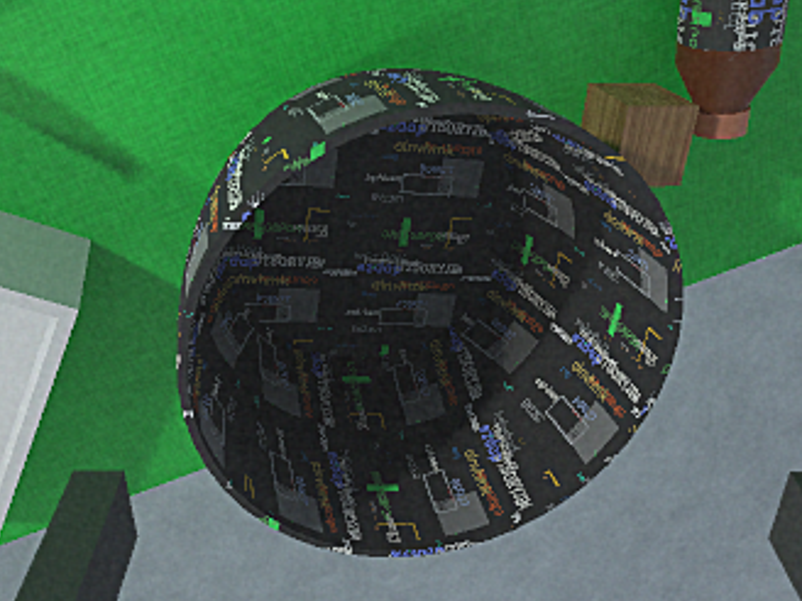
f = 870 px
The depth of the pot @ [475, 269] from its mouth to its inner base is 145 millimeters.
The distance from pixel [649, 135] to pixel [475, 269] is 124 millimeters.
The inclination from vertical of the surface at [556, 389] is 6°.
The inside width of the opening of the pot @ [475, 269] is 211 millimeters.
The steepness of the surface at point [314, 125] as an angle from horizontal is 88°.
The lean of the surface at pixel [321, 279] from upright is 90°.
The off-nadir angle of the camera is 31°.
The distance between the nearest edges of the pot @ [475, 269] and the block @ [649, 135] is 24 millimeters.
